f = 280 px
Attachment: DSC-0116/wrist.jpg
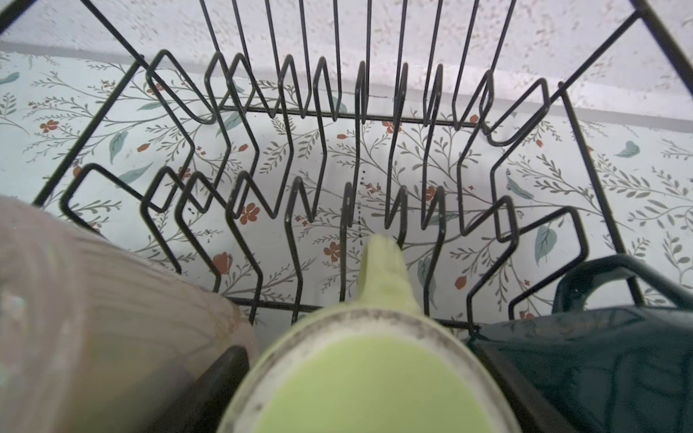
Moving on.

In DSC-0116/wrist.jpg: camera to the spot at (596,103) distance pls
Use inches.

11.0 inches

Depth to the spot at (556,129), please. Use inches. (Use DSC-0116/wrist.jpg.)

9.8 inches

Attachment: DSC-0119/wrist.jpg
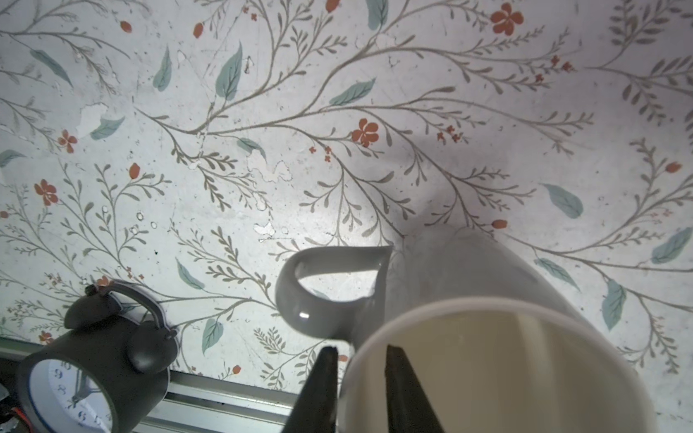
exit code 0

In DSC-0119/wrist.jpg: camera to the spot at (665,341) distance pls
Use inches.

6.0 inches

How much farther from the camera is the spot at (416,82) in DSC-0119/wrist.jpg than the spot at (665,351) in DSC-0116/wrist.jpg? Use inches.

3.4 inches

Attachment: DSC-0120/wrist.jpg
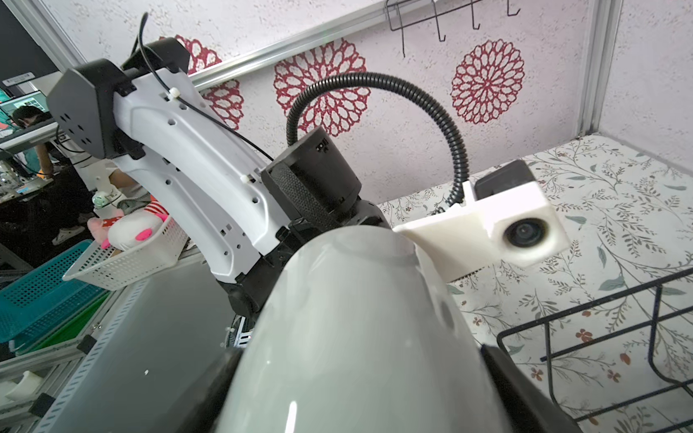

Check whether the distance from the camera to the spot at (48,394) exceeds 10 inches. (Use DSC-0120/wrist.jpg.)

yep

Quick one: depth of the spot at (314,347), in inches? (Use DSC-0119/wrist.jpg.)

8.1 inches

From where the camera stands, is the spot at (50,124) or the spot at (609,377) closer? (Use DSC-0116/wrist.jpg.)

the spot at (609,377)

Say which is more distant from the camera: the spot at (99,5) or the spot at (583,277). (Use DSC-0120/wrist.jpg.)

the spot at (99,5)

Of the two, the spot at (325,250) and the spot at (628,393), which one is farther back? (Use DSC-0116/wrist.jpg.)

the spot at (325,250)

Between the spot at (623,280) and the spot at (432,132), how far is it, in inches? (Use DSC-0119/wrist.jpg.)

5.3 inches

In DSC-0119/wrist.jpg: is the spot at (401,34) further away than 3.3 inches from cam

yep

